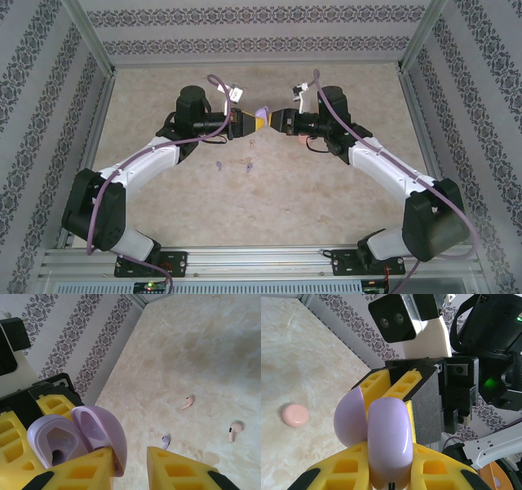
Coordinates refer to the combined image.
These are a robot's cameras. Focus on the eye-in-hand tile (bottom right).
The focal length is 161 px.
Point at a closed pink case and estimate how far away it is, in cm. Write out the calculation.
Location: (295, 415)
Edges: (295, 403), (295, 427)
Span in pixels = 427 - 403 = 24 px
Physical span ≈ 4.8 cm
Distance = focal length × physical span / span in pixels = 161 × 4.8 / 24 = 32.2 cm
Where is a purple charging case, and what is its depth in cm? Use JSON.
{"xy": [389, 437], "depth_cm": 6.5}
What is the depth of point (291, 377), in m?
0.38
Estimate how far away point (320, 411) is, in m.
0.38
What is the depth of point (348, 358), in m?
0.60
